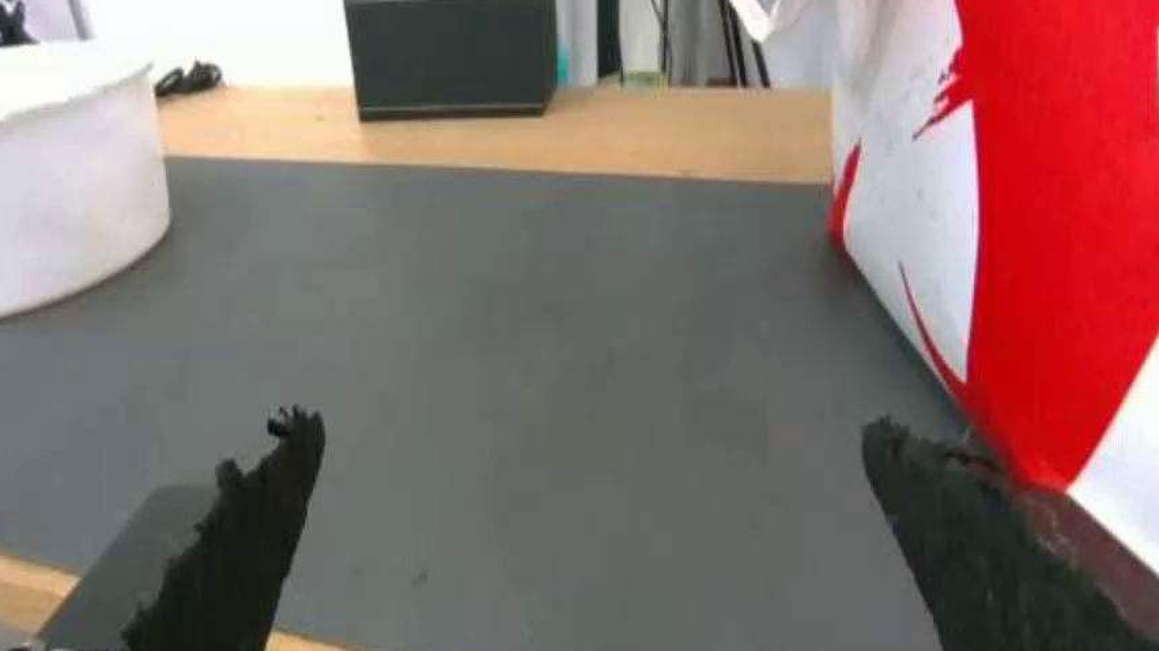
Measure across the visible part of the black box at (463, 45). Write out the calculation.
Real span ≈ 20.9 cm
Edge pixels: (351, 53), (555, 40)
Span in pixels = √((555 - 351)² + (53 - 40)²) = 204 px
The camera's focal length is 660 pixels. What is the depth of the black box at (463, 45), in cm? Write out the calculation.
Distance = focal length · real span / span in pixels = 660 · 20.9 / 204 = 67.6 cm
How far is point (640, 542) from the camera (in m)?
0.255
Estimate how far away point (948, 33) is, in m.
0.243
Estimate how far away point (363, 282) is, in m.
0.432
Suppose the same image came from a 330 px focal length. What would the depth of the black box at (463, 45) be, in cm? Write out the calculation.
Distance = focal length · real span / span in pixels = 330 · 20.9 / 204 = 33.8 cm
